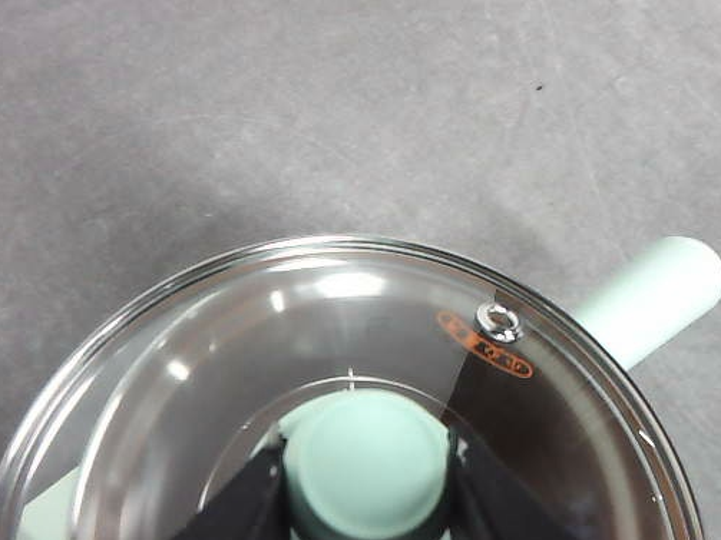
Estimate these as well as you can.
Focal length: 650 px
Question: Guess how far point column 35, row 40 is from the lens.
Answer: 42.1 centimetres

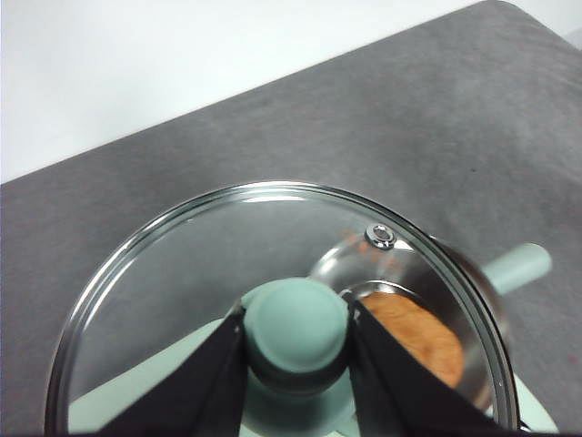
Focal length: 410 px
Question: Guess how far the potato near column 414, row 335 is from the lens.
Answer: 16.6 centimetres

